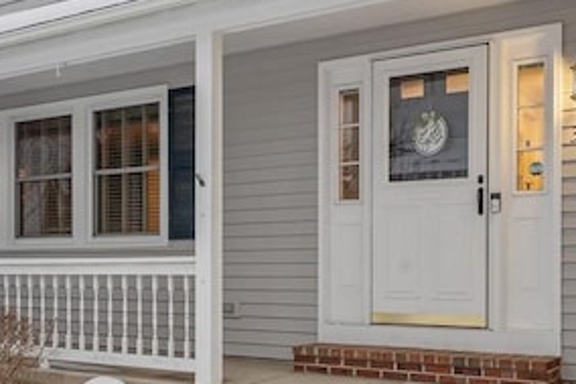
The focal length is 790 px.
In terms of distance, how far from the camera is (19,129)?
25.8 feet

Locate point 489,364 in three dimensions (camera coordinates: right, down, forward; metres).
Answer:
(1.24, 1.07, 4.92)

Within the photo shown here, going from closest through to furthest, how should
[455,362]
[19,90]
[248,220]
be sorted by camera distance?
1. [455,362]
2. [248,220]
3. [19,90]

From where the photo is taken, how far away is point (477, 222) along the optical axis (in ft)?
17.5

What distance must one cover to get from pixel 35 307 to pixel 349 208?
2.83 m

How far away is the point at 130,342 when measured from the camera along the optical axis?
6493 mm

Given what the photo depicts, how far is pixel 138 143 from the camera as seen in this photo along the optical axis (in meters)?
6.99

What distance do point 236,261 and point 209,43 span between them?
6.45 feet

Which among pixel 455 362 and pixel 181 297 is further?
pixel 181 297

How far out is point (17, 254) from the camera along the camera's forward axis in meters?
7.63

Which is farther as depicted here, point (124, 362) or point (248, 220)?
point (248, 220)

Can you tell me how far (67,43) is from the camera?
5.76 metres

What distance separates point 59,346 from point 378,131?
9.73 ft

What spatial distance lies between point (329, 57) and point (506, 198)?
1.69m

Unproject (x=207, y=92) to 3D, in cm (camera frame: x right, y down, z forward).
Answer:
(-51, -62, 511)

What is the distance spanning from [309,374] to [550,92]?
2.40 meters

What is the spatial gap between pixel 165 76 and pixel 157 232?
1.32 meters

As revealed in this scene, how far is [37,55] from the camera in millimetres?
5954

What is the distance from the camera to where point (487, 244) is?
5.27 metres

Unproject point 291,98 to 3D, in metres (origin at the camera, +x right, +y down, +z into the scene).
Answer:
(0.01, -0.70, 6.21)

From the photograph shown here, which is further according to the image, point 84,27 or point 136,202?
point 136,202

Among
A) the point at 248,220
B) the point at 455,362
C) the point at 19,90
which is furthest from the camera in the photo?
the point at 19,90

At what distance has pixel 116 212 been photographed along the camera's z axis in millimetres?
7084
